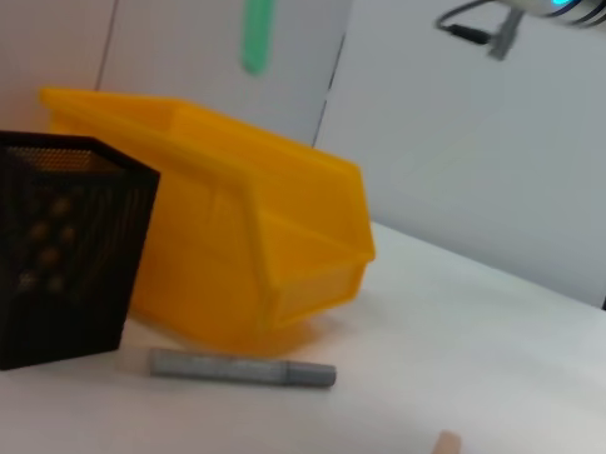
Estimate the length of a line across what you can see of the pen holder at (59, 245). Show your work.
True size ≈ 13.0 cm
Edges: (75, 136), (75, 357)
Apparent size = 357 - 136 = 221 px
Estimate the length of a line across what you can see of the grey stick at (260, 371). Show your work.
True size ≈ 11.3 cm
Edges: (148, 361), (336, 379)
Apparent size = √((336 - 148)² + (379 - 361)²) = 189 px
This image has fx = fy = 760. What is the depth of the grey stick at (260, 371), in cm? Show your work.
Depth = focal length · true size / apparent size = 760 · 11.3 / 189 = 45.4 cm
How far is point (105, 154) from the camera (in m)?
0.463
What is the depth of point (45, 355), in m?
0.414
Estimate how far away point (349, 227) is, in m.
0.572
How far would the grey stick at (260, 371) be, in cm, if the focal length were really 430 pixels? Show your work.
Depth = focal length · true size / apparent size = 430 · 11.3 / 189 = 25.7 cm
